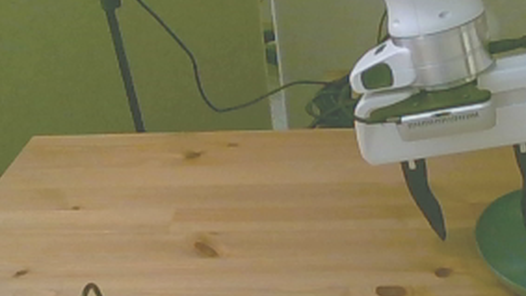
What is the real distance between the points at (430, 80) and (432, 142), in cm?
7.5
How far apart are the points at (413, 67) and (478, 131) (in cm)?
9.1
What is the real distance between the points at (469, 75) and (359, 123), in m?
0.119
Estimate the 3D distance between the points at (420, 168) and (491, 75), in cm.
12.1
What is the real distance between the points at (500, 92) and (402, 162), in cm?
12.2
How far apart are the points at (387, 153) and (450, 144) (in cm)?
6.3
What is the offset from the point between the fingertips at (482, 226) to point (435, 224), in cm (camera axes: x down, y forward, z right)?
-0.2, 0.0, -4.7
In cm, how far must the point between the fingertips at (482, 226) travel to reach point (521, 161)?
9.0
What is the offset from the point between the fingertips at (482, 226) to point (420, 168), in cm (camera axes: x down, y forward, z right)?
-5.8, -2.7, -6.5
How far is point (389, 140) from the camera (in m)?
0.701
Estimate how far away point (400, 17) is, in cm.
62.4
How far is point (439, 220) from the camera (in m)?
0.740
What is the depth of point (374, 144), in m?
0.706
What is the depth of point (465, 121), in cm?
67.3
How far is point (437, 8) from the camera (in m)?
0.608
